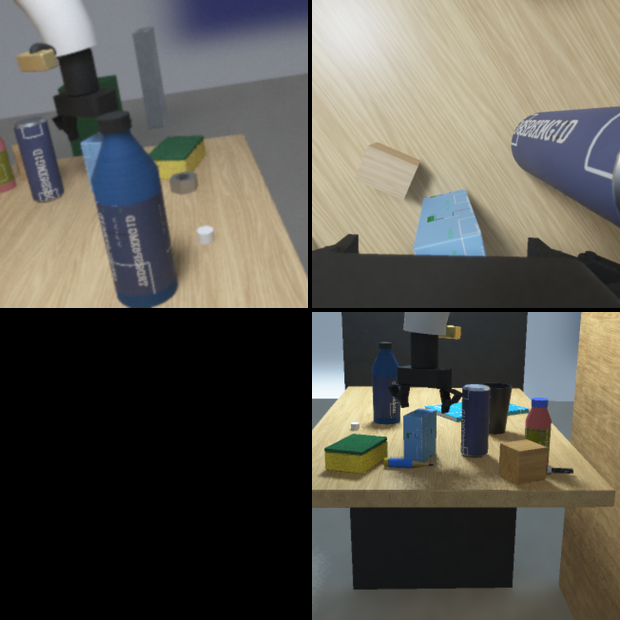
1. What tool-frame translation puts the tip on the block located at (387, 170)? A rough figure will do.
0.04 meters to the left, 0.03 meters up and 0.06 meters forward
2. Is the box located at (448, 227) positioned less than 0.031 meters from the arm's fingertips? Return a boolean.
true
